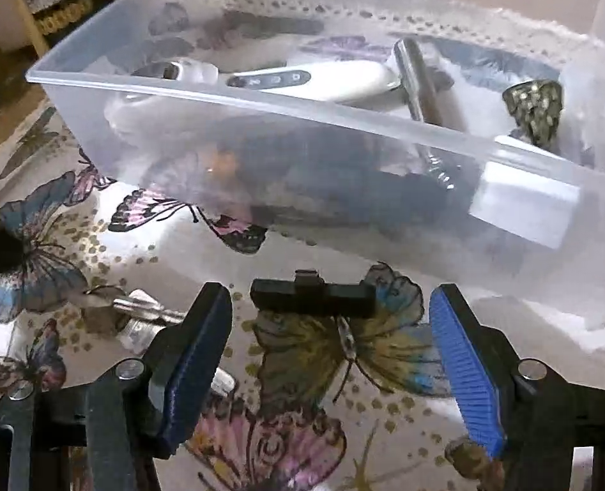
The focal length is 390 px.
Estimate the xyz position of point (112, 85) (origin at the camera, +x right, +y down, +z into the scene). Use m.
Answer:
(-0.065, -0.052, 0.114)

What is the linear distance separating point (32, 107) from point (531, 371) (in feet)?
1.236

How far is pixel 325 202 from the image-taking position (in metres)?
0.128

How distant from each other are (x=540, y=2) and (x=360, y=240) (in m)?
0.187

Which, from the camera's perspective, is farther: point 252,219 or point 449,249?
point 252,219

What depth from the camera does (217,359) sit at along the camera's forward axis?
0.326 feet

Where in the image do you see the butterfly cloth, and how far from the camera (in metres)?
[313,374], 0.132 metres

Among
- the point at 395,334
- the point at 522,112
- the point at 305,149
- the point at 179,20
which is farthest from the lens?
the point at 179,20

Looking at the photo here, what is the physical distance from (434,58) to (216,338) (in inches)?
8.18

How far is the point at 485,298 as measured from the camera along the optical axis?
0.135 metres

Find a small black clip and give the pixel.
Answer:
(313, 297)

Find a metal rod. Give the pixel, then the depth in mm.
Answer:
(418, 80), 183 mm

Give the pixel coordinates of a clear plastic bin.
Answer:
[274, 110]

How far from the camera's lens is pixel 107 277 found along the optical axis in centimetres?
16.3

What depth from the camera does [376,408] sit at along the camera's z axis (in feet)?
0.401

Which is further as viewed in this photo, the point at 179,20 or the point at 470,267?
the point at 179,20

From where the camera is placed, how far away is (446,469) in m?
0.108

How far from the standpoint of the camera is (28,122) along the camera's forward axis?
0.249 meters

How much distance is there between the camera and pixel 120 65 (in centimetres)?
18.4

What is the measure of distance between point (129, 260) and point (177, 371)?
0.338 feet

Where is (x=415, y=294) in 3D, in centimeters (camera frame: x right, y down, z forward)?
(4.1, 1.9, 14.1)
